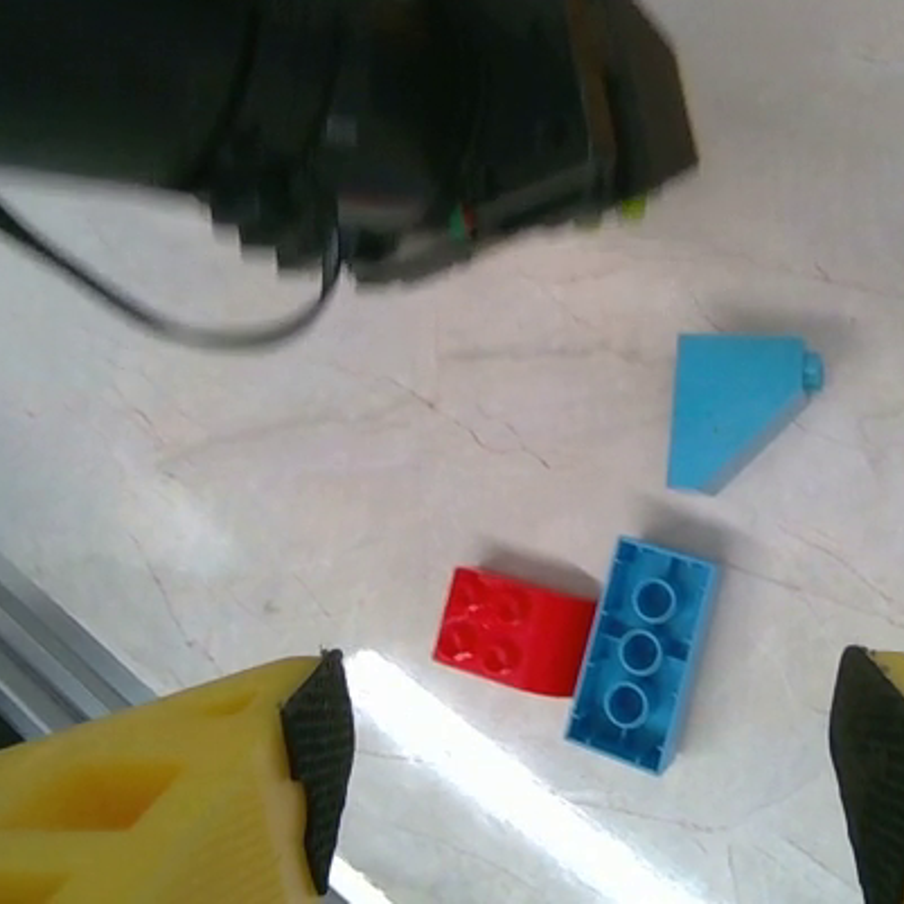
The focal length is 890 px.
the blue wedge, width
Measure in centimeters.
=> That'd be about 3.8 centimeters.
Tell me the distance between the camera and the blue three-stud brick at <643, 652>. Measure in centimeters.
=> The blue three-stud brick at <643, 652> sits about 27.1 centimeters away.
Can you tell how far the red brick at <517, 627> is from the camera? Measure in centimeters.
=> I'd say 28.4 centimeters.
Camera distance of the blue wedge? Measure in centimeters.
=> 26.5 centimeters from the camera.
